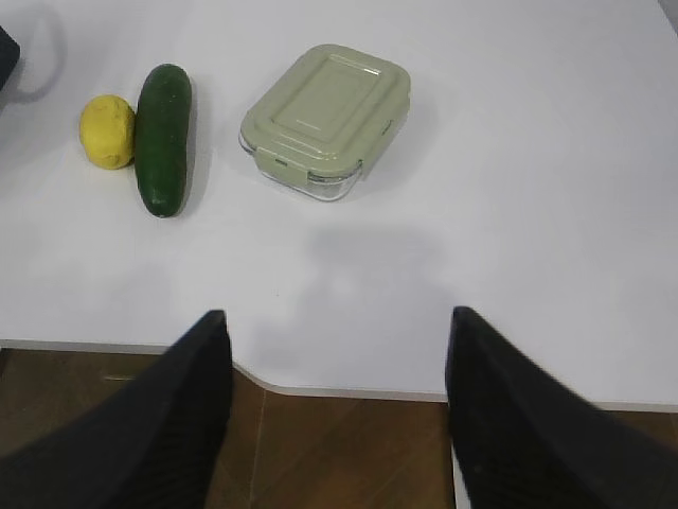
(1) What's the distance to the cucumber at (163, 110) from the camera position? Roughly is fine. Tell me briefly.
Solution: The camera is separated from the cucumber at (163, 110) by 0.44 meters.
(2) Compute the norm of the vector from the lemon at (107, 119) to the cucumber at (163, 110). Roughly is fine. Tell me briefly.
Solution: Measured point to point, the lemon at (107, 119) and the cucumber at (163, 110) are 0.04 meters apart.
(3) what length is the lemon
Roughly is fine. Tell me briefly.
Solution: The real-world length of the lemon comes to approximately 0.06 meters.
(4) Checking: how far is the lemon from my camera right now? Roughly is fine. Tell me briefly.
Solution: In camera coordinates, the lemon has a depth of 0.43 meters.
